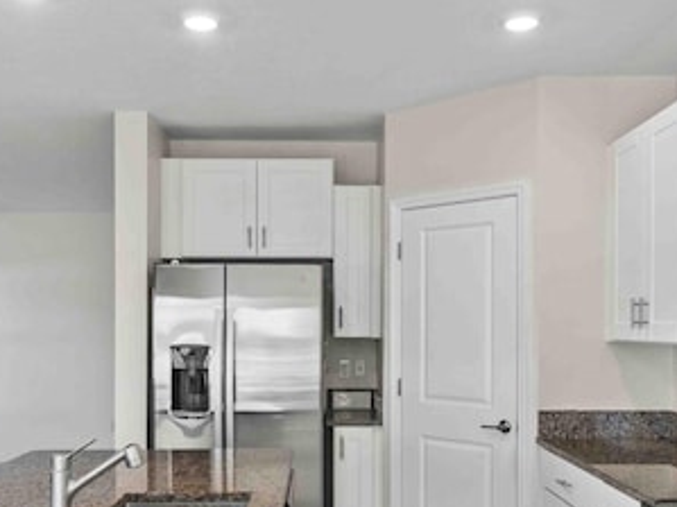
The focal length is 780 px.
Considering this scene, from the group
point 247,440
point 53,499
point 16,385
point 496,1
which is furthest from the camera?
point 16,385

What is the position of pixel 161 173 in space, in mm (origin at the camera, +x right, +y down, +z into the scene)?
(-975, -437, 4338)

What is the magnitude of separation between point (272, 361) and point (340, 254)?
746mm

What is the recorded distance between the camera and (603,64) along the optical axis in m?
3.42

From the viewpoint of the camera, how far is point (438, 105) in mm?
3989

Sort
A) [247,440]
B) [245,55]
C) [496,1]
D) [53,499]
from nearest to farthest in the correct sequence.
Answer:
1. [53,499]
2. [496,1]
3. [245,55]
4. [247,440]

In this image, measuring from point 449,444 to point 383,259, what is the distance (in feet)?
3.55

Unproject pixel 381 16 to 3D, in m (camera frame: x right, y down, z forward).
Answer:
(0.15, -0.84, 2.87)

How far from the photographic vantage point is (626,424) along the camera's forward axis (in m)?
3.46

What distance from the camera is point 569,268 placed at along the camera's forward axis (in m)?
3.52

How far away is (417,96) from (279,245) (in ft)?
3.65

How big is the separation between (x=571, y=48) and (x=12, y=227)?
248 inches

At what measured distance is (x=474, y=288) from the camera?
3720 mm

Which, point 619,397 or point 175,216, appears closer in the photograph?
point 619,397

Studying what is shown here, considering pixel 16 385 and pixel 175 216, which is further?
pixel 16 385

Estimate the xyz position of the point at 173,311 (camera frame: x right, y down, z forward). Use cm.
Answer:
(-85, 30, 398)

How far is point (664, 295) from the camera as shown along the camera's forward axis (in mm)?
2910

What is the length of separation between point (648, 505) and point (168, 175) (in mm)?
3047

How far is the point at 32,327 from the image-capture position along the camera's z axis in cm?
781

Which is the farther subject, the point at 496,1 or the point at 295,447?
the point at 295,447

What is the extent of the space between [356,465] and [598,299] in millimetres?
1526

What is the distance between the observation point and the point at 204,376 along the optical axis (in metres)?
3.95

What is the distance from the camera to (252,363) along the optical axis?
3983mm
